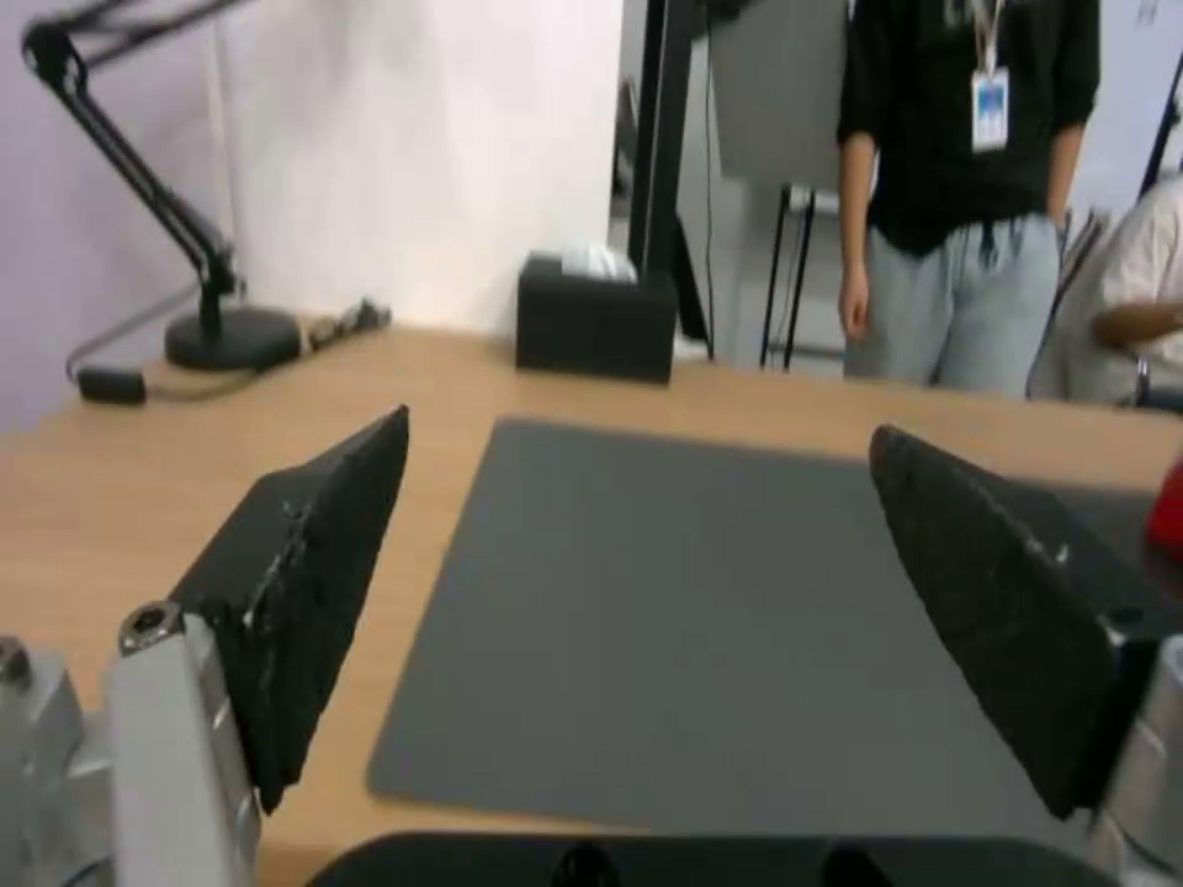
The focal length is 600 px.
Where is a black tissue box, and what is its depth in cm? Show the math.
Location: (581, 324)
Endpoints: (518, 310), (675, 326)
Size in pixels = √((675 - 518)² + (326 - 310)²) = 158 px
Physical size ≈ 19.6 cm
Depth = focal length · physical size / size in pixels = 600 · 19.6 / 158 = 74.4 cm
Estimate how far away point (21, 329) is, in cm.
87.4
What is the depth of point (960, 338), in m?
1.521
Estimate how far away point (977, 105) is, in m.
1.378
